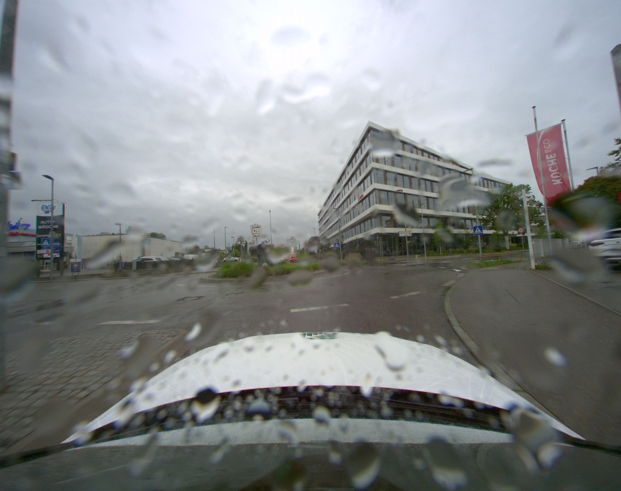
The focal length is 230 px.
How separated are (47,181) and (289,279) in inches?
444

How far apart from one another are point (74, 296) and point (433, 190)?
6248 centimetres

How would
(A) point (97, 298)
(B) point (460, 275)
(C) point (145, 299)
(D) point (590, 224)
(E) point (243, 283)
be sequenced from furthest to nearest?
(A) point (97, 298) → (D) point (590, 224) → (E) point (243, 283) → (B) point (460, 275) → (C) point (145, 299)

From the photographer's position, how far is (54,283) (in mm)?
16945

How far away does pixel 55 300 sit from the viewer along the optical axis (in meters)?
9.89

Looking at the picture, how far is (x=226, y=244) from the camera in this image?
159 ft

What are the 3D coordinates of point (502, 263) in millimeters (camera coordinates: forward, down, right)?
(16023, 1333, 12936)

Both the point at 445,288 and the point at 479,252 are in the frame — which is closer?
the point at 445,288

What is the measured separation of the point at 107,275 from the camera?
21308 millimetres

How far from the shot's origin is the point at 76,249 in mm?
35073

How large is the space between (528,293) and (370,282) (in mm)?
5279

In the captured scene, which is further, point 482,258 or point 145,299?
point 482,258

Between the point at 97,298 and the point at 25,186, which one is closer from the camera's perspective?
the point at 25,186

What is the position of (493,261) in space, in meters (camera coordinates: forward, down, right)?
(18.02, 1.36, 13.86)

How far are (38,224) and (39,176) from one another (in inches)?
1051

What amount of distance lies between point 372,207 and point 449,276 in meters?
37.9

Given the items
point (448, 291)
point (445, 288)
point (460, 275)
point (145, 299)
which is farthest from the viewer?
point (460, 275)

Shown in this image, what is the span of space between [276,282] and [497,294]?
9.44 m

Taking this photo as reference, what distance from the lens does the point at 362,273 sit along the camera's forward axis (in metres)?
15.0

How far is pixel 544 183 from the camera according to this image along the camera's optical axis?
1391 cm

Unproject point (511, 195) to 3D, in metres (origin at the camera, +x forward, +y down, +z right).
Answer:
(48.71, -9.96, 41.21)

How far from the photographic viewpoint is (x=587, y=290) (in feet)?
18.1

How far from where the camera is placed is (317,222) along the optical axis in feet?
113
